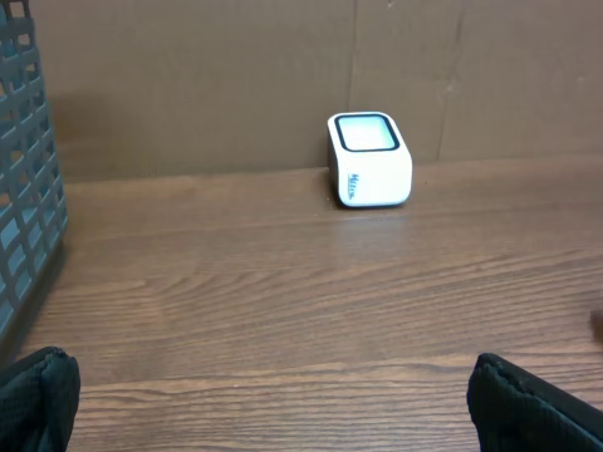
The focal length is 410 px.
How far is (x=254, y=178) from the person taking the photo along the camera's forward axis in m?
0.595

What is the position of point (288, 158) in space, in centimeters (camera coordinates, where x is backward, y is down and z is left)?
(-62.3, -10.2, 2.1)

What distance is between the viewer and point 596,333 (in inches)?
13.41

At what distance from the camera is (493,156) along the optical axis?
662 millimetres

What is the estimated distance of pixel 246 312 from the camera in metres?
0.352

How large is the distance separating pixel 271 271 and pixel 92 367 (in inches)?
7.02

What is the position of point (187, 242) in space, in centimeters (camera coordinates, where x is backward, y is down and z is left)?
(-44.6, 1.9, 12.7)

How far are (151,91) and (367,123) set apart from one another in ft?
0.977

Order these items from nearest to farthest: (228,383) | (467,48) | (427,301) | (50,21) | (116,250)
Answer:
(228,383) < (427,301) < (116,250) < (50,21) < (467,48)

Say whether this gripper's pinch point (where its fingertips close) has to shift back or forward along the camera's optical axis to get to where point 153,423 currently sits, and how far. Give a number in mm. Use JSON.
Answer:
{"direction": "forward", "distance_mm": 165}

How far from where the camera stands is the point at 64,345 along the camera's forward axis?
31.3 centimetres

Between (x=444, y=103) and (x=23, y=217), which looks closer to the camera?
(x=23, y=217)

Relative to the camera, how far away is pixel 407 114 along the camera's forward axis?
2.008 ft

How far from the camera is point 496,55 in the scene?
23.14 inches

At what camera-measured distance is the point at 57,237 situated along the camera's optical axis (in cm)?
36.5

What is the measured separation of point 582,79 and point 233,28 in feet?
1.662

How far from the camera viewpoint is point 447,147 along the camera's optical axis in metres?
0.646

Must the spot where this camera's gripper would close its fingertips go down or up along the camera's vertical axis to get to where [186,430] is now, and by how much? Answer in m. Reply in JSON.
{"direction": "down", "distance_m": 0.098}

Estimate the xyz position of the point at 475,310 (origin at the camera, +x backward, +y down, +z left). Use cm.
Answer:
(-36.0, 7.3, -14.8)

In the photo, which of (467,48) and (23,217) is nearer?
(23,217)

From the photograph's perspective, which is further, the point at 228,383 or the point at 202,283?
the point at 202,283

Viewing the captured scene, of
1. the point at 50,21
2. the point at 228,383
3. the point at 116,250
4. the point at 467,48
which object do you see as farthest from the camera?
the point at 467,48

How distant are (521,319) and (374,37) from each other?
15.61 inches

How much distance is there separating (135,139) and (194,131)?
0.087 metres

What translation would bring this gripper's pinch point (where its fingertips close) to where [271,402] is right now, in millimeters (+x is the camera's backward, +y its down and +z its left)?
(-182, 87, 12)

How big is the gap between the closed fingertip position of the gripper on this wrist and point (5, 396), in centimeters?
5.2

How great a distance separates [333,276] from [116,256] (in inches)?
9.01
